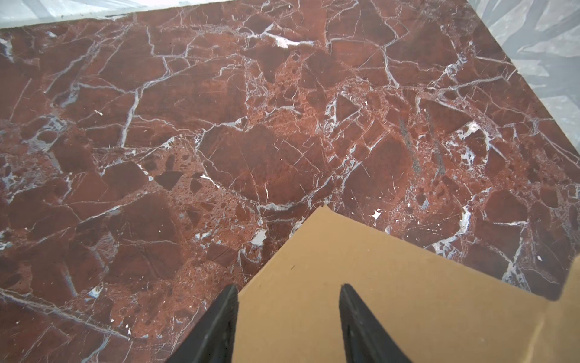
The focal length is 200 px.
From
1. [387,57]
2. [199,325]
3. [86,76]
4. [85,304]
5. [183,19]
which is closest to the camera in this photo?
[199,325]

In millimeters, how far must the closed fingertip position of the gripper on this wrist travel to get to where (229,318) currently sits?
27

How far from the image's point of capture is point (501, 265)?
27.7 centimetres

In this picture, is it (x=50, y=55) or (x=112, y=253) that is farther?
(x=50, y=55)

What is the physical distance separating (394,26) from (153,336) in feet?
1.867

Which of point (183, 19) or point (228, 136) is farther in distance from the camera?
point (183, 19)

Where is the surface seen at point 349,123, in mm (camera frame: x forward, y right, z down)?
(310, 91, -80)

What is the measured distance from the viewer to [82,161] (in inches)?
9.59

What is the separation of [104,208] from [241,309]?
0.627 feet

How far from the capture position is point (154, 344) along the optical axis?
0.668 feet

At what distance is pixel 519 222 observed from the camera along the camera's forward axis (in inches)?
11.81

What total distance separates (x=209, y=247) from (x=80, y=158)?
18.7 cm

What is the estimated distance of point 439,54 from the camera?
0.381 m

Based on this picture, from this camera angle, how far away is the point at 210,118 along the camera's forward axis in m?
0.282

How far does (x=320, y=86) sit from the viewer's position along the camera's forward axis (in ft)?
1.057

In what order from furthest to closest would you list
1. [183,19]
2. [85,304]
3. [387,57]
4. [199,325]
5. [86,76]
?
[387,57] > [183,19] > [86,76] > [85,304] > [199,325]

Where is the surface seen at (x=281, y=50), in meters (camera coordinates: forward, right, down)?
(0.332, -0.012, -0.197)

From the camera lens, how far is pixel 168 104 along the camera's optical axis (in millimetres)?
279

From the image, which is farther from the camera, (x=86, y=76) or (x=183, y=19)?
(x=183, y=19)

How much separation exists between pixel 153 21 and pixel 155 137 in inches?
7.44

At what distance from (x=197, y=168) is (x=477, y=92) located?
19.13 inches

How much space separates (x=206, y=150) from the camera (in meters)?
0.268

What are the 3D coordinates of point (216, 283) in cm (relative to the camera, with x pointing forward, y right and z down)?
(22.6, -8.0, 10.7)

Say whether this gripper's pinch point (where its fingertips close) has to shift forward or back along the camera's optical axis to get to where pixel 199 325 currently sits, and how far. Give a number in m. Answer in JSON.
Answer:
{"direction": "back", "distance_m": 0.024}

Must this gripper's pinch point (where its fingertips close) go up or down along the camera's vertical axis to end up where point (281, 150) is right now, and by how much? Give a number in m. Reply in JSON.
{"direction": "up", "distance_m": 0.088}

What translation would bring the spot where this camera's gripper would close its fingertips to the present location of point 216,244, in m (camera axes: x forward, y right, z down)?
(0.142, -0.084, 0.020)

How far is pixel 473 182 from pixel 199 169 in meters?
0.398
